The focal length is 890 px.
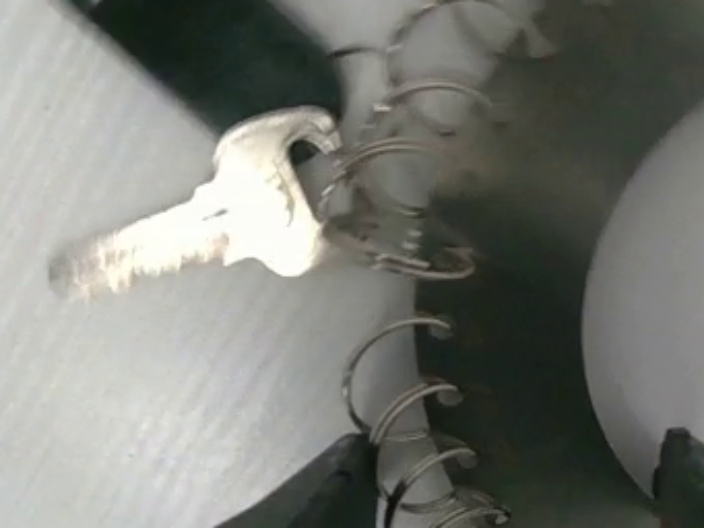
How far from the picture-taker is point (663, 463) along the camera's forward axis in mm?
128

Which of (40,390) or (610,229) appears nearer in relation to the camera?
(610,229)

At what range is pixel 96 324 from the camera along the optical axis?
0.153 m

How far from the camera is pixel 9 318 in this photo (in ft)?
0.509

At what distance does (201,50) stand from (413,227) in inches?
1.58

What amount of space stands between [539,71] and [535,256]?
28 mm

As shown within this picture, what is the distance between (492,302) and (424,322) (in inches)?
0.45

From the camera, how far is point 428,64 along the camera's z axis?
0.445 feet

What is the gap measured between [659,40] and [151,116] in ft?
0.253

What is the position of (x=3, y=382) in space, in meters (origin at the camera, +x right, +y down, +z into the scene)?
(-0.056, 0.020, 0.158)

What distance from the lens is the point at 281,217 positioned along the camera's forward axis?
0.145m

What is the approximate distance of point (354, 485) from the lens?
12.1 centimetres

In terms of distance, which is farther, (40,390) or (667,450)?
(40,390)

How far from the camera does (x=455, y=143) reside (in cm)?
13.7

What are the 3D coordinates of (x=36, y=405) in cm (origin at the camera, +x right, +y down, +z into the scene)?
(-5.1, 2.4, 15.8)

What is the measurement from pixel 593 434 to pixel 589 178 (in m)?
0.042

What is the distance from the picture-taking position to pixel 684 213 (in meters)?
0.133

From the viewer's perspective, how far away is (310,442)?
152 mm

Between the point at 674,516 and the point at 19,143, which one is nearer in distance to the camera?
the point at 674,516

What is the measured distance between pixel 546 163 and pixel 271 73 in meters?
0.043

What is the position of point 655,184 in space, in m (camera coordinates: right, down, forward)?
(0.047, -0.012, 0.133)
